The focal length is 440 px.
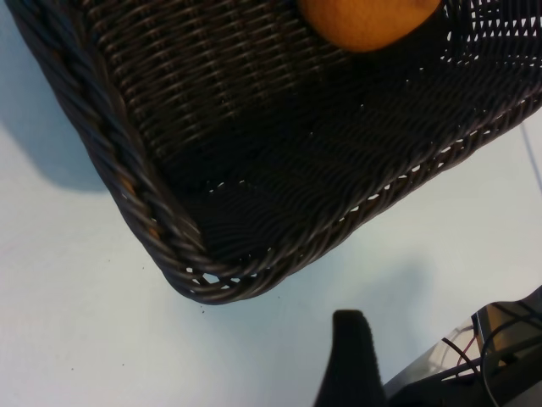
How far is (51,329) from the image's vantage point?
195 mm

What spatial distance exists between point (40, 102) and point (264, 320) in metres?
0.16

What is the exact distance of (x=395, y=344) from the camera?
12.73 inches

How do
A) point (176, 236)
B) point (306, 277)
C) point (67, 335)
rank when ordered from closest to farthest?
point (176, 236) < point (67, 335) < point (306, 277)

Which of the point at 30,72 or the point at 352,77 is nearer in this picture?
the point at 30,72

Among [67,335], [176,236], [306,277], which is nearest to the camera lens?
[176,236]

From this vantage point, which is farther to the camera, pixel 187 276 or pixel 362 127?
pixel 362 127

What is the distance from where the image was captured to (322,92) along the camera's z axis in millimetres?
233

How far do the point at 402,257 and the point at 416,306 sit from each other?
0.05 metres

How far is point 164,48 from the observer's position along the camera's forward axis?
19.1 cm

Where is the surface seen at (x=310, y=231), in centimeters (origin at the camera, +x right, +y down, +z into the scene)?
(1.3, 1.5, 17.0)

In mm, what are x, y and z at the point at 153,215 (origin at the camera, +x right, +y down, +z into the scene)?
(-41, 8, 146)

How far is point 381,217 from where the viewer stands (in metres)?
0.29

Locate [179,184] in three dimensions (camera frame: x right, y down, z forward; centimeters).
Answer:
(-4.5, -0.4, 20.6)

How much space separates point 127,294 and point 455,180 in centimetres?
23.4

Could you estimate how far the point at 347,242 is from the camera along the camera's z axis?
27.6 centimetres

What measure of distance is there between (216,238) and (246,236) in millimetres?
12

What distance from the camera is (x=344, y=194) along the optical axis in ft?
0.59

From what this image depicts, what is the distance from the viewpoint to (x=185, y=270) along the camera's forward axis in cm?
15.2

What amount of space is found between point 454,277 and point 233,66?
0.24 metres

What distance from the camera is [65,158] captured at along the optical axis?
18.3 cm

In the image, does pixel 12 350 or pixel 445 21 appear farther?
pixel 445 21

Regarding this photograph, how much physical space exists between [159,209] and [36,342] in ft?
0.33
